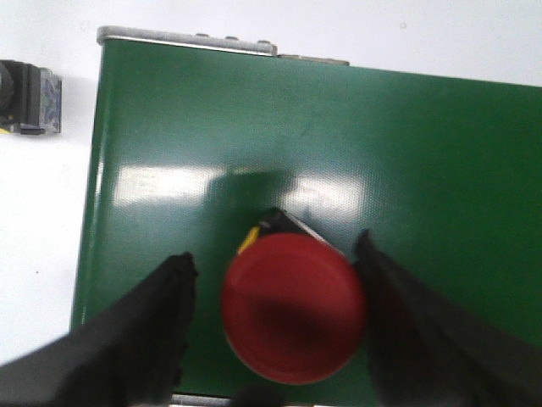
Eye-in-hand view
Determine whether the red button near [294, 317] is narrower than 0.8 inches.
No

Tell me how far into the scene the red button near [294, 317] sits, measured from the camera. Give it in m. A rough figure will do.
0.11

